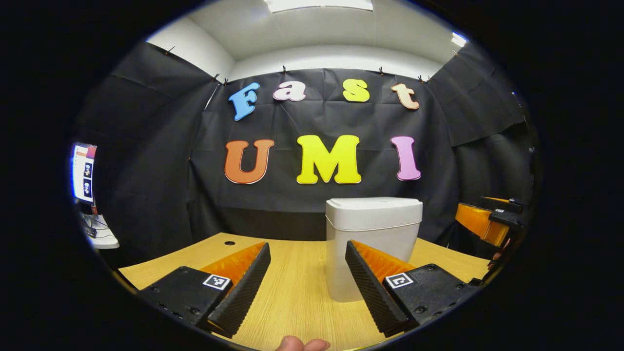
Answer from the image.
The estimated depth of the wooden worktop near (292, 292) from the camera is 29.7cm.
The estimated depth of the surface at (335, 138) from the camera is 81.4cm.
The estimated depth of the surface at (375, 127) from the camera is 81.2cm.
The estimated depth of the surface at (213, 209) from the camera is 76.8cm.
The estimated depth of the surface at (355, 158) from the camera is 79.1cm.
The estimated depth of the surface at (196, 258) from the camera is 37.7cm.
